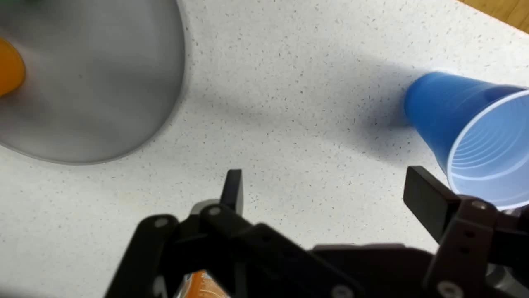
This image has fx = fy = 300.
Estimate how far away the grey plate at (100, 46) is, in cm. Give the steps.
Physical size ≈ 15.8 cm
Edge pixels: (25, 81), (181, 81)
Size in pixels = 181 - 25 = 156 px
Distance from the camera = focal length · physical size / size in pixels = 300 · 15.8 / 156 = 30.4 cm
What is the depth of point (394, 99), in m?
0.309
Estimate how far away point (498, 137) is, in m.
0.256
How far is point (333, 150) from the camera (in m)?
0.335
